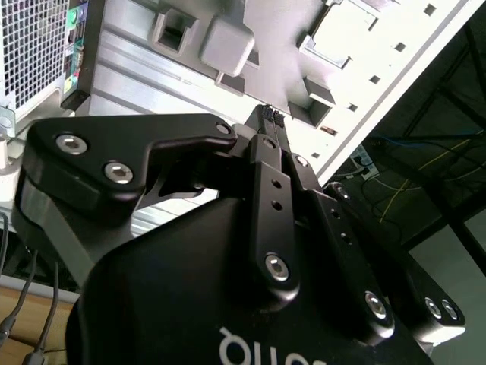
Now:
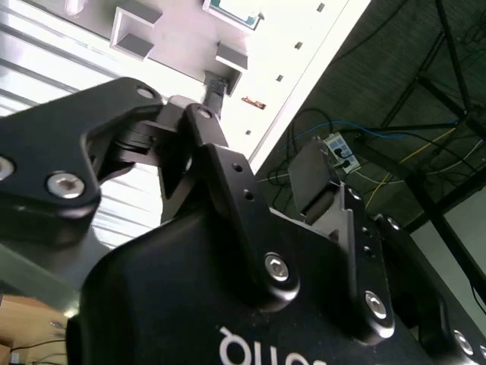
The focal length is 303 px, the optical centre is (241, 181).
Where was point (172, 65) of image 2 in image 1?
[258, 97]
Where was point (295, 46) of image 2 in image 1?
[371, 80]
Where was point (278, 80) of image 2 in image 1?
[351, 109]
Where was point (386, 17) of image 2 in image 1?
hidden
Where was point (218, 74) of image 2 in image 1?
[299, 104]
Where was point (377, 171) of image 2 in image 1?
[395, 178]
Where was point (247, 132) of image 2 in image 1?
[315, 155]
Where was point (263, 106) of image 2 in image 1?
[334, 132]
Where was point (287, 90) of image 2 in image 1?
[358, 118]
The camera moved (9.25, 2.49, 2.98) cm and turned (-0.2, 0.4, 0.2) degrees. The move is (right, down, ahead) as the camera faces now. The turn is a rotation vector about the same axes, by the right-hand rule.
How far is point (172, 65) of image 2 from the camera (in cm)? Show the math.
Same point in image 1: (258, 97)
Lens distortion: small
With the camera's turn undone = (258, 97) rotated by (0.2, -0.4, -0.2) degrees = (256, 96)
Parallax in x = 256 - 172 = 84 px
Pixels from centre = 256 - 241 = 15 px
Depth = (focal length * move right - pixels from centre * move ahead) / parallax = (303 * 9.25 - 15 * 2.98) / 84 = (2802.75 - 44.7) / 84 = 2758.05 / 84 = 32.8 cm
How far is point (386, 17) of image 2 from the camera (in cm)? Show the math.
Same point in image 1: hidden, so can't triangulate
Depth by eye: about 102.4 cm
